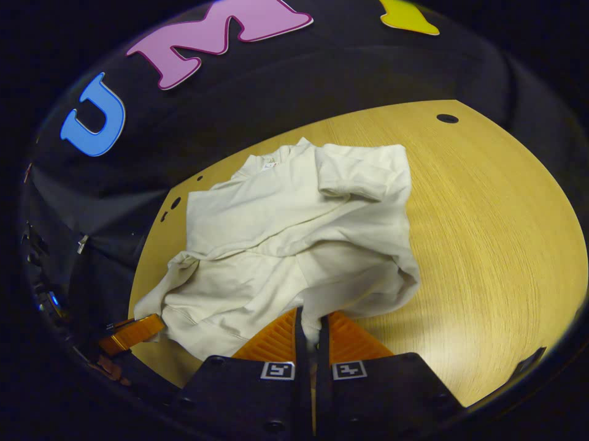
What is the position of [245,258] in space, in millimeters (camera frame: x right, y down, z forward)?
(-77, 67, 292)

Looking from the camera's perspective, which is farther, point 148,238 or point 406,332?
point 148,238

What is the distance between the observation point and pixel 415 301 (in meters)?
0.17

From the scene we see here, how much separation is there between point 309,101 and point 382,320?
529 millimetres

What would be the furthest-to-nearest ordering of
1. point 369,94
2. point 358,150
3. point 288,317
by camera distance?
point 369,94 → point 358,150 → point 288,317

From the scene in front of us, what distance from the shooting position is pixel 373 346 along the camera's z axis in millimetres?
76

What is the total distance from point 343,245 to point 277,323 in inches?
5.80

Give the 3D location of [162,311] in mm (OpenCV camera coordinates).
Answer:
(-233, 176, 249)

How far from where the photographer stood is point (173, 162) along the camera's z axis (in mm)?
543

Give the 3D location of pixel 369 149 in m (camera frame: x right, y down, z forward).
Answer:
(0.133, -0.146, 0.314)

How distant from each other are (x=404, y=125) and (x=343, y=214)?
0.31 m

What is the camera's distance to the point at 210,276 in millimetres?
299

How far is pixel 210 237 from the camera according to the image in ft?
1.05

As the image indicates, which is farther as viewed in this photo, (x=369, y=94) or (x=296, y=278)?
(x=369, y=94)

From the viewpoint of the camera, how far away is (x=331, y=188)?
24.3cm

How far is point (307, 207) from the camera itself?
11.44 inches

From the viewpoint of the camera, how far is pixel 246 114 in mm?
431

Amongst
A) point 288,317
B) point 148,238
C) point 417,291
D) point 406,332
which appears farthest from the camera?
point 148,238

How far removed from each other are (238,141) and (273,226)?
1.279 ft

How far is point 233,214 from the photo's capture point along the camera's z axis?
0.32 meters

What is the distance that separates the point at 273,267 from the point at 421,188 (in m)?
0.25

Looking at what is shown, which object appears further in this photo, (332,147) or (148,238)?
(148,238)

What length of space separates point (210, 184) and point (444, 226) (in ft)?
1.84
